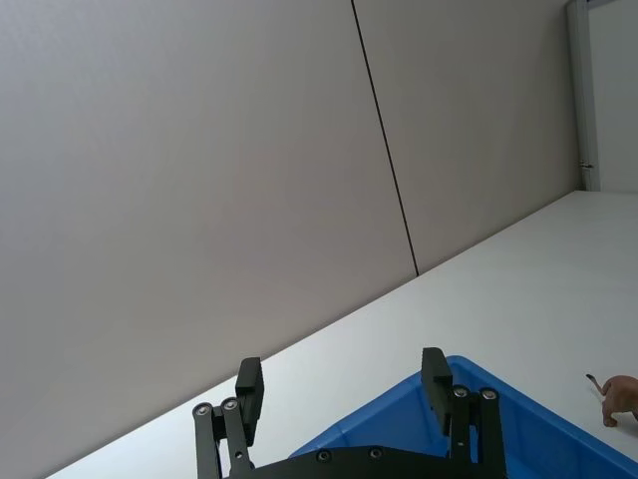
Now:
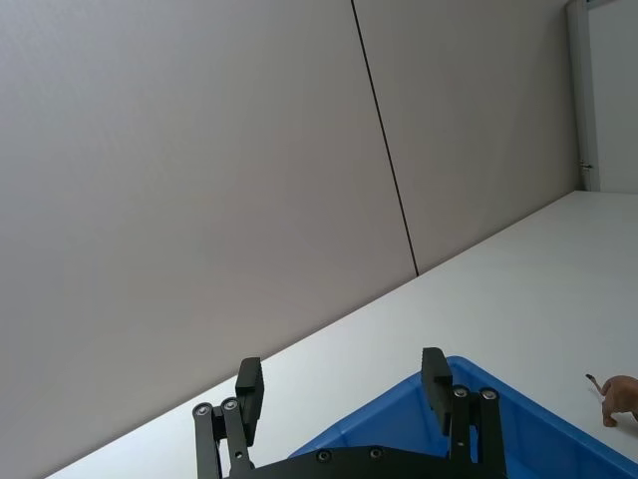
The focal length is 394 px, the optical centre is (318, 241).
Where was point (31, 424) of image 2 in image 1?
[31, 424]
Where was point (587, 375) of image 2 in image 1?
[588, 375]
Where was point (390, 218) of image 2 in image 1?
[390, 217]
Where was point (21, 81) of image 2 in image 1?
[21, 80]
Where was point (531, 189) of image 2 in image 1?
[532, 188]
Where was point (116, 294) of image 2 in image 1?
[115, 294]
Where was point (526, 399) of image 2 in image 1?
[527, 399]
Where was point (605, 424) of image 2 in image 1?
[606, 424]
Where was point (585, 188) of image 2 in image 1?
[586, 187]
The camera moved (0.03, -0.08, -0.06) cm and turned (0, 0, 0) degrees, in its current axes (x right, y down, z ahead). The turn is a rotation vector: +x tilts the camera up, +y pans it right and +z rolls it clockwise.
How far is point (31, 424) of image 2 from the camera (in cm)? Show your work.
Match in image 1: (31, 424)
Lens distortion: small
With the camera's turn undone = (31, 424) rotated by (0, 0, 0) degrees = (31, 424)
Shift in x = 31 - 31 = 0 px, too small to triangulate
Depth ≈ 43.6 cm
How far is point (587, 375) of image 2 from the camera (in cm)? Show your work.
Match in image 1: (588, 375)
Lens distortion: small
With the camera's turn undone = (588, 375) rotated by (0, 0, 0) degrees = (588, 375)
Shift in x = 588 - 587 = 1 px, too small to triangulate
Depth ≈ 36.3 cm
